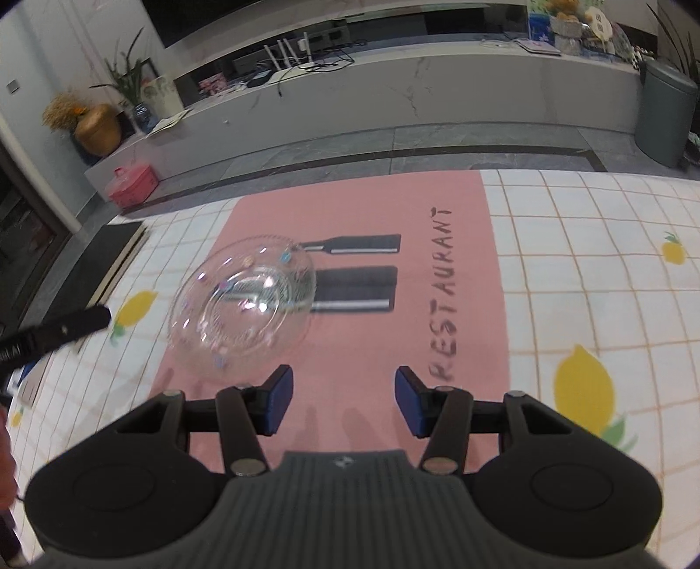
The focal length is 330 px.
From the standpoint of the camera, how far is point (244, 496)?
46 mm

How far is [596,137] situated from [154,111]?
216.0 centimetres

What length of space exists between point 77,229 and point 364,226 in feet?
8.151

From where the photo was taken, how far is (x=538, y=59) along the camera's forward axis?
81.2cm

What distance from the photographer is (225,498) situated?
0.147 ft

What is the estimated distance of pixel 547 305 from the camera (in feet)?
0.681

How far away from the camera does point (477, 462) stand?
0.163 m

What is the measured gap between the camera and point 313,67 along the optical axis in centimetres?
109.9

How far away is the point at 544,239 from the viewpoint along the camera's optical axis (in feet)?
0.793

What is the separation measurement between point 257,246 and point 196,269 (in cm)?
7.5

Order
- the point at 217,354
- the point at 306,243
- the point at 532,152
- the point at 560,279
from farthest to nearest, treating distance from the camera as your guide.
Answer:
the point at 532,152 > the point at 306,243 > the point at 217,354 > the point at 560,279

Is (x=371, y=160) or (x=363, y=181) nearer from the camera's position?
(x=363, y=181)

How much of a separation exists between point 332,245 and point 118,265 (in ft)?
1.052

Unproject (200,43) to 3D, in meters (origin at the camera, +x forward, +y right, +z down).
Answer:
(1.148, -0.717, -1.248)

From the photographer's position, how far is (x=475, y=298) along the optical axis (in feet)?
0.751

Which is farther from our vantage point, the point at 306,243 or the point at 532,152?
the point at 532,152

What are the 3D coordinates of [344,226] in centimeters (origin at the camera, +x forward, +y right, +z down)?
(31.2, -0.1, -6.6)

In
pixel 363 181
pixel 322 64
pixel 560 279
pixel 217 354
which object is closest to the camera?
pixel 560 279

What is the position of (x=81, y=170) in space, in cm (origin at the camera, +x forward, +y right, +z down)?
(168.2, -192.8, -90.4)

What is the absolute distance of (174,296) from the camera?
322mm

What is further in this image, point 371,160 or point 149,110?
point 149,110

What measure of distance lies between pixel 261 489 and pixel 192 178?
1741 mm

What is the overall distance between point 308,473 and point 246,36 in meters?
1.702
